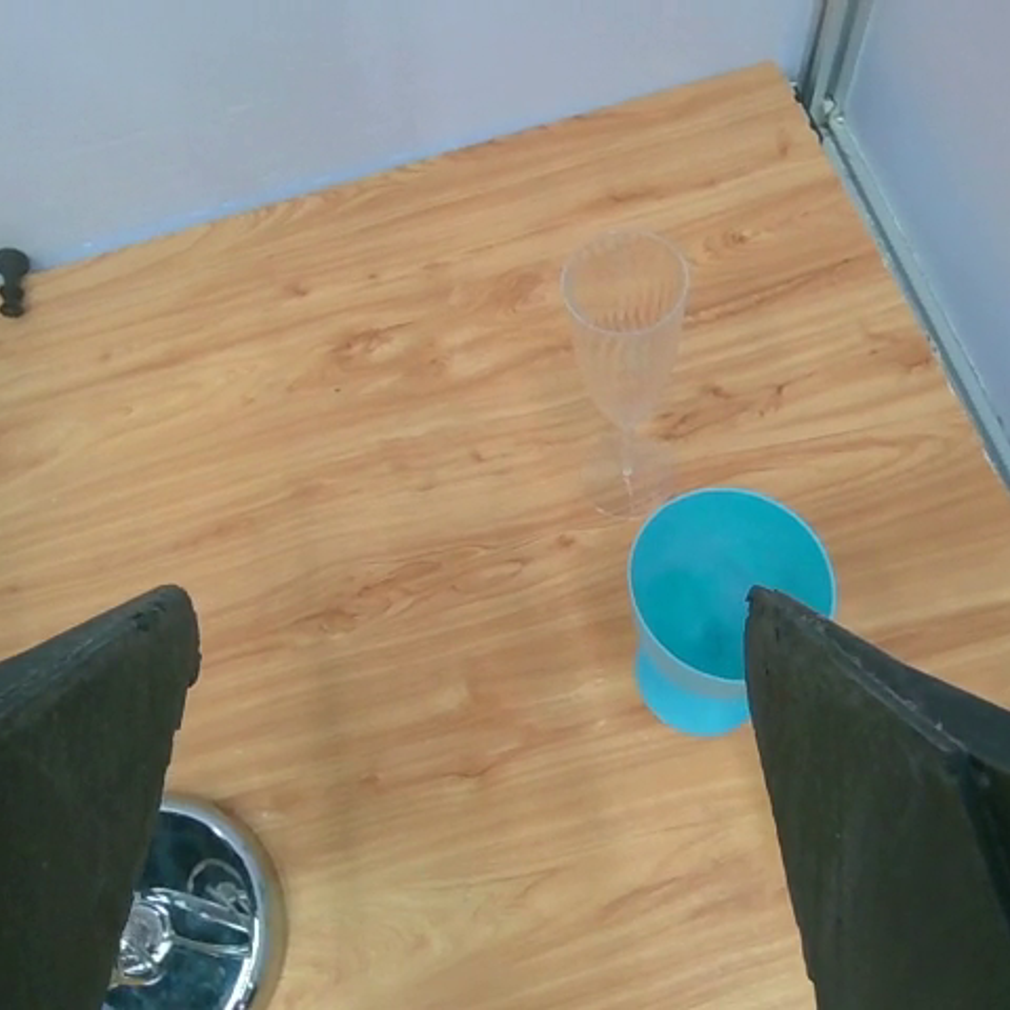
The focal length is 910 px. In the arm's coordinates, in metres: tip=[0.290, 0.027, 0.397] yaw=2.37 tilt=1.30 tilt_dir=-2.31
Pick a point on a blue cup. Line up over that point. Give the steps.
Blue cup: pixel (724, 541)
Going straight down, the gripper lands at: (576, 816)
Offset right in the image ≈ 0.075 m
Offset up in the image ≈ 0.101 m
Image right, in the arm's axes = (cos(yaw), sin(yaw)) = (cos(2.37), sin(2.37)) = (-0.717, 0.697)
Image up, in the arm's axes = (-sin(yaw), cos(yaw)) = (-0.697, -0.717)
Move = offset right · image right + offset up · image up = 0.075 · (-0.717, 0.697) + 0.101 · (-0.697, -0.717) = (-0.124, -0.020) m
Target = tip + move = (0.290, 0.027) + (-0.124, -0.020) = (0.166, 0.007) m
Distance to move = √((-0.124)² + (-0.020)²) = 0.126 m
Lined up already (within 0.02 m)? 0.126 ≥ 0.02, so no
